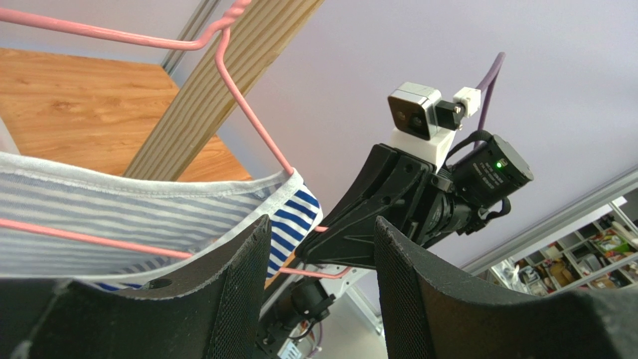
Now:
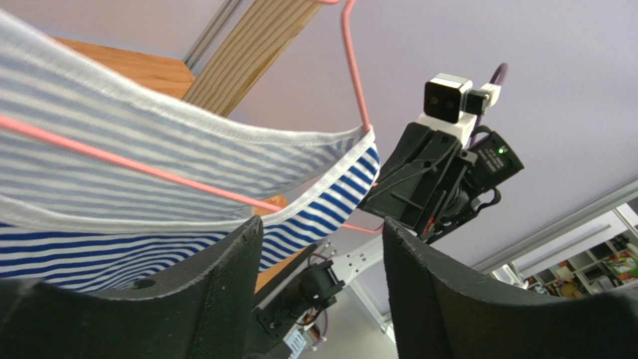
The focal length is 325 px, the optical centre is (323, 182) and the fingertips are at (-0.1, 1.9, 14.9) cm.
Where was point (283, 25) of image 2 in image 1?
[257, 53]
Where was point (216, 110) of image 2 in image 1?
[190, 144]
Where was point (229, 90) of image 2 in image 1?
[202, 123]
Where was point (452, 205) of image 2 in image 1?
[445, 224]
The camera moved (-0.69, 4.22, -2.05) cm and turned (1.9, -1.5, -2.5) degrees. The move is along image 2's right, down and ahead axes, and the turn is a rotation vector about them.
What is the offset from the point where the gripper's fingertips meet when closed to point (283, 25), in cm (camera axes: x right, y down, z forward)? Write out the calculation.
Same point in image 1: (257, 53)
Lens distortion: small
With the camera's turn undone = (257, 53) rotated by (-1.9, 1.5, 2.5) degrees = (272, 63)
Parallax in y = 63 - 25 = 38 px
Pixels from centre = 63 - 182 = -119 px
Depth = (focal length * move down - pixels from centre * move ahead) / parallax = (325 * 4.22 - (-119) * (-2.05)) / 38 = (1371.5 - 243.95) / 38 = 1127.55 / 38 = 29.7 cm
Right of the camera ≈ -3.7 cm
Down from the camera ≈ -14.5 cm
Offset = (right, down, depth) - fingertips = (-3.7, -14.5, 29.7) - (-0.1, 1.9, 14.9) = (-3.6, -16.4, 14.8) cm
Between the fingers? no
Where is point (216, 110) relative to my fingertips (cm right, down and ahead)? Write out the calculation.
Same point in image 1: (190, 144)
Lens distortion: small
With the camera's turn undone = (190, 144) rotated by (-1.9, 1.5, 2.5) degrees = (202, 150)
Parallax in y = 150 - 110 = 40 px
Pixels from centre = 150 - 182 = -32 px
Depth = (focal length * move down - pixels from centre * move ahead) / parallax = (325 * 4.22 - (-32) * (-2.05)) / 40 = (1371.5 - 65.6) / 40 = 1305.9 / 40 = 32.6 cm
Right of the camera = (x - centre x) * depth / focal length = (216 - 323) * 32.6 / 325 = -10.7 cm
Down from the camera = (y - centre y) * depth / focal length = (110 - 182) * 32.6 / 325 = -7.2 cm
Offset = (right, down, depth) - fingertips = (-10.7, -7.2, 32.6) - (-0.1, 1.9, 14.9) = (-10.6, -9.1, 17.7) cm
Between the fingers? no
